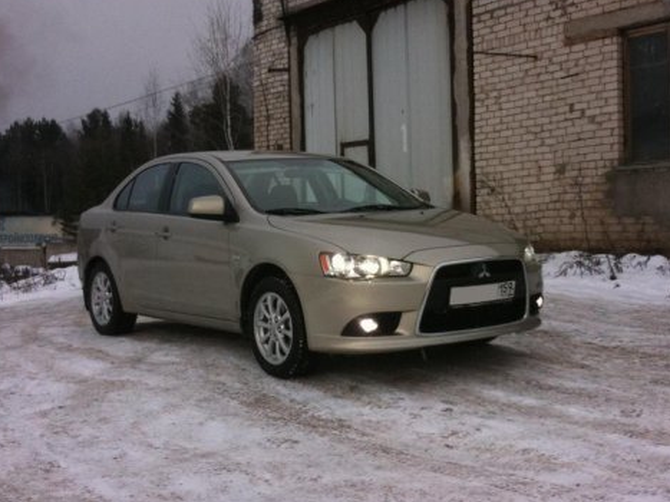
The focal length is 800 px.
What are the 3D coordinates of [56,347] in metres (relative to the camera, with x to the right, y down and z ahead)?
(-2.34, 0.81, 6.78)

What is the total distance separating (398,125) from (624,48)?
3991 mm

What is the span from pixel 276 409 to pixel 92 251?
11.1 feet

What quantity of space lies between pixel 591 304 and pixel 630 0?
417cm

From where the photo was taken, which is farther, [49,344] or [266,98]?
[266,98]

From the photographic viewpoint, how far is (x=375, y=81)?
13.2 metres

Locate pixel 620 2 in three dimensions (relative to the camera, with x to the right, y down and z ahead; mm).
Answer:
(3532, -3080, 9706)

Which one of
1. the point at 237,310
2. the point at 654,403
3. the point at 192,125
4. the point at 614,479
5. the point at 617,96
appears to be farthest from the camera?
the point at 192,125

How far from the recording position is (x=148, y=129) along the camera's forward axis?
2635 inches

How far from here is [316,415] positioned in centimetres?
438

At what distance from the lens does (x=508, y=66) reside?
11.0 meters

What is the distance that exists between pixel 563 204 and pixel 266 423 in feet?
23.7

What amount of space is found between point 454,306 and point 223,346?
235 centimetres

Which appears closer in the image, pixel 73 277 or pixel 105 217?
pixel 105 217

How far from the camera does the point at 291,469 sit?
3.56m

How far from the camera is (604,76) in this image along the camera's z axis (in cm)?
993

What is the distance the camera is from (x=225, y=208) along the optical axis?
18.3 feet

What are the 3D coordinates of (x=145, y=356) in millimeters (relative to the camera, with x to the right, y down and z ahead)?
(-1449, 806, 6159)

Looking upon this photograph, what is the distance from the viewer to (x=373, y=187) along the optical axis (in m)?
6.22

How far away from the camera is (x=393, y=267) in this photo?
15.4ft

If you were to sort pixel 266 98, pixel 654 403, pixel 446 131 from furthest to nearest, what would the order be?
pixel 266 98 → pixel 446 131 → pixel 654 403

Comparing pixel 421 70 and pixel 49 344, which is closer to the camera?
pixel 49 344

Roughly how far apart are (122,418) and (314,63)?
10764mm
